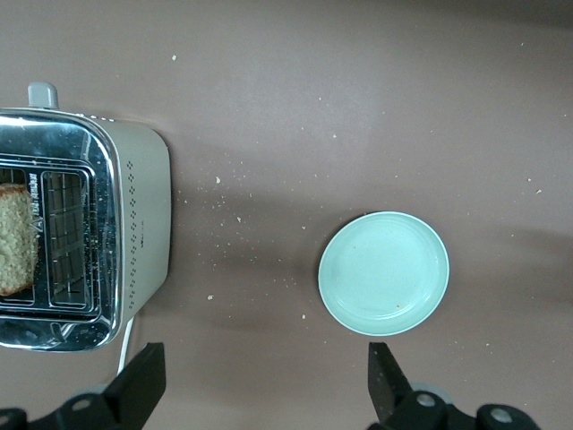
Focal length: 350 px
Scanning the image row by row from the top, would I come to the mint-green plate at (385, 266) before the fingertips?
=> Yep.
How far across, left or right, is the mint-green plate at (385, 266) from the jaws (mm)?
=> 158 mm right.
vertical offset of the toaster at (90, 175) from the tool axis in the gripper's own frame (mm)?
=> 89 mm up.
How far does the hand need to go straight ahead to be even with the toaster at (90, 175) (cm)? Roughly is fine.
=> Approximately 17 cm.
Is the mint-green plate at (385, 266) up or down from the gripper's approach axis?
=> Down.
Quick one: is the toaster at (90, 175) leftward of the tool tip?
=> Yep.
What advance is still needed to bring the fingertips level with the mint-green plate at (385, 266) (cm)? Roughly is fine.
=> Approximately 37 cm.
